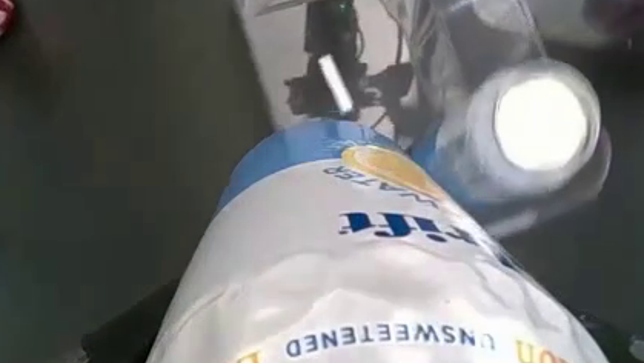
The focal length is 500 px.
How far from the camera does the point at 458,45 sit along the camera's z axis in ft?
1.32

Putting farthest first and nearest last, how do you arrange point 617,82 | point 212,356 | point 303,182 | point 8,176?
1. point 617,82
2. point 8,176
3. point 303,182
4. point 212,356

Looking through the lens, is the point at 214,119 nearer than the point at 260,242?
No

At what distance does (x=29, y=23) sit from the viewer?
362 mm

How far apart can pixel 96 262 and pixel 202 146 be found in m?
0.11

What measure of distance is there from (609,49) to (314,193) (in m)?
0.42

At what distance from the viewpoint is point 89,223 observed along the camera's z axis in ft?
1.11

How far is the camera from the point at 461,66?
0.40 meters

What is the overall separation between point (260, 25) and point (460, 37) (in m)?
0.16

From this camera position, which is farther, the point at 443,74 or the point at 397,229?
the point at 443,74

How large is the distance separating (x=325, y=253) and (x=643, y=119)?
0.43 m

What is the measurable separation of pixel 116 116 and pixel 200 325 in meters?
0.33

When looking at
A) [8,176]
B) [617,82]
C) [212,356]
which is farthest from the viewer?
[617,82]

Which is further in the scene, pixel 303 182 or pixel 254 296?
pixel 303 182

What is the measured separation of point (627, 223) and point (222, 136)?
316mm

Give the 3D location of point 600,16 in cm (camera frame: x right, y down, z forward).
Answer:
(22.2, -13.2, 42.4)

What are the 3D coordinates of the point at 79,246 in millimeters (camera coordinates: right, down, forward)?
(-172, 46, 335)

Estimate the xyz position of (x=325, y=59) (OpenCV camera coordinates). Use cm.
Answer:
(0.1, -9.2, 38.6)

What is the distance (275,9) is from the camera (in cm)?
38.8

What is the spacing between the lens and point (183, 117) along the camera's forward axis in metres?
0.36

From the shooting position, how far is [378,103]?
0.39 m

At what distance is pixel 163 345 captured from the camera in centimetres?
6.8

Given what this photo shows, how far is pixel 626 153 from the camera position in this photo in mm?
406
